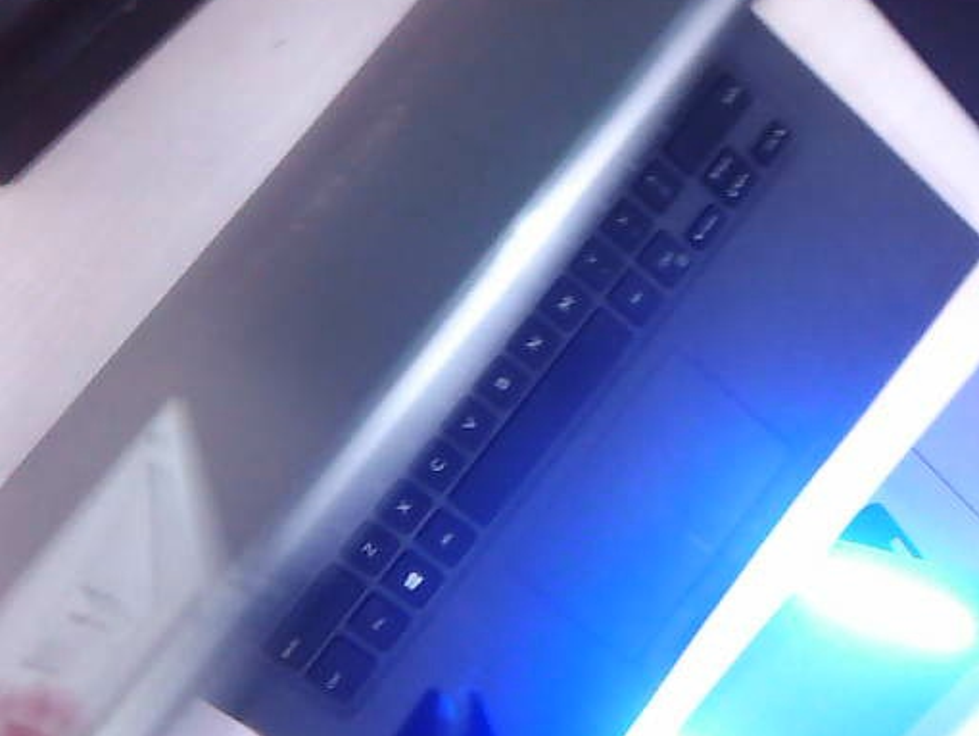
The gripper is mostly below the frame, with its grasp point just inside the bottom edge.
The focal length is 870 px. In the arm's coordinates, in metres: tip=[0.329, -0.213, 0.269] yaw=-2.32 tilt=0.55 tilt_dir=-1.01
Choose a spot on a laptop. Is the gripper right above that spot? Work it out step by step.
Laptop: pixel (517, 356)
Where the gripper would land: (412, 487)
Error right in the image ≈ 0.037 m
Error up in the image ≈ 0.048 m
Image right, in the arm's axes = (cos(yaw), sin(yaw)) = (cos(-2.32), sin(-2.32)) = (-0.681, -0.732)
Image up, in the arm's axes = (-sin(yaw), cos(yaw)) = (0.732, -0.681)
Move = error right × image right + error up × image up = 0.037 × (-0.681, -0.732) + 0.048 × (0.732, -0.681) = (0.010, -0.060) m
Goal = tip + move = (0.329, -0.213) + (0.010, -0.060) = (0.339, -0.273) m
Distance to move = √(0.010² + (-0.060)²) = 0.061 m
Lined up (within 0.02 m)? 0.061 ≥ 0.02, so no
